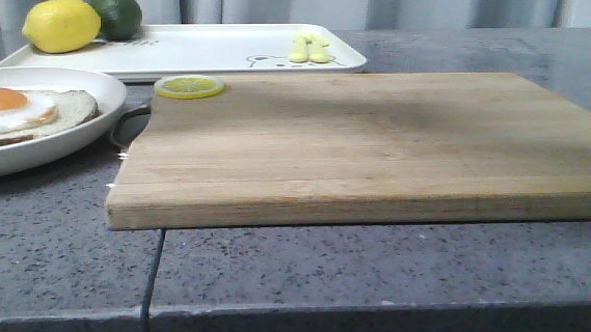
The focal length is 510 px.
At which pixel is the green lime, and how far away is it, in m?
(122, 17), 0.652 m
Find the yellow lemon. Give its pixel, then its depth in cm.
(68, 23), 59.0 cm
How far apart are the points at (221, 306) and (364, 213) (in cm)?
9.2
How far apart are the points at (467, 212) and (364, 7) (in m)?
0.60
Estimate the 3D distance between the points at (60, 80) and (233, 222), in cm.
26.2
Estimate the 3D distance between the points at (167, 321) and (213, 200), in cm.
6.8
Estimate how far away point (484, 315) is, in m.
0.21
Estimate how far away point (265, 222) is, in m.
0.26
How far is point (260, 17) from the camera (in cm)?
81.7
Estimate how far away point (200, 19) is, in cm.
77.9
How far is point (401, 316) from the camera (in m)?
0.21
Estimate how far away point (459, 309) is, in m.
0.21
